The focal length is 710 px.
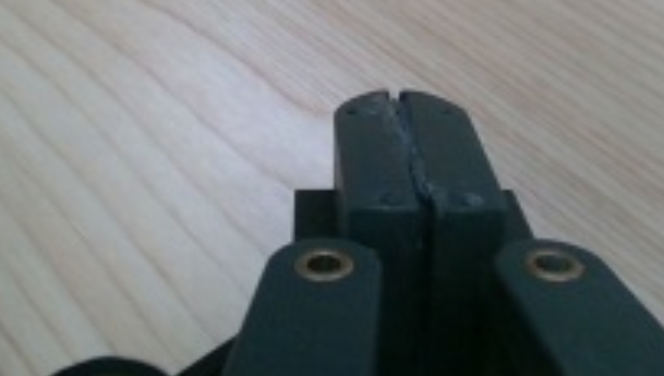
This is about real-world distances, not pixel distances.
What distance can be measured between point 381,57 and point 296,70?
0.018m

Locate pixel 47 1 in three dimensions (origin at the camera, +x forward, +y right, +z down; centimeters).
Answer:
(15.6, -6.4, -4.2)

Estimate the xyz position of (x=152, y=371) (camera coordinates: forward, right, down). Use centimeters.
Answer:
(6.3, -1.6, 1.6)

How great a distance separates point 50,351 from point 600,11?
12.6 cm

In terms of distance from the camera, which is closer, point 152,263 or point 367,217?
point 367,217

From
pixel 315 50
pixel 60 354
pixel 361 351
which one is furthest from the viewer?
pixel 315 50

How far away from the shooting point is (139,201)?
0.135 metres

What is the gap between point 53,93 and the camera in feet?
0.479

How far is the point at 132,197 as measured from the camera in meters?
0.135

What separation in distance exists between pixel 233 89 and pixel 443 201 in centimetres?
7.5

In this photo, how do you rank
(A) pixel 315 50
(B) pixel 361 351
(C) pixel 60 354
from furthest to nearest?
(A) pixel 315 50 → (C) pixel 60 354 → (B) pixel 361 351

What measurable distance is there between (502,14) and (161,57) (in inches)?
2.86

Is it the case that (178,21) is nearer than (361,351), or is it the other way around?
(361,351)

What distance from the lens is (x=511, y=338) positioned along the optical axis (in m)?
0.069

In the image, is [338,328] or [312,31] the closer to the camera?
[338,328]

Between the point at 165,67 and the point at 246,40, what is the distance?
0.059 feet

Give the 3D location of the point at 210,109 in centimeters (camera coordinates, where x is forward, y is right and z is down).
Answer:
(14.2, -2.4, -1.6)

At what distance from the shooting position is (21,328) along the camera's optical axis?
12.6 centimetres

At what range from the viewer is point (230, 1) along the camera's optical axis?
0.153 metres

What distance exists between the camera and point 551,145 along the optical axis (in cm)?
13.5

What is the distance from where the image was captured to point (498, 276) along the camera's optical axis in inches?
2.89

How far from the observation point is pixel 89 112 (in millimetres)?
143
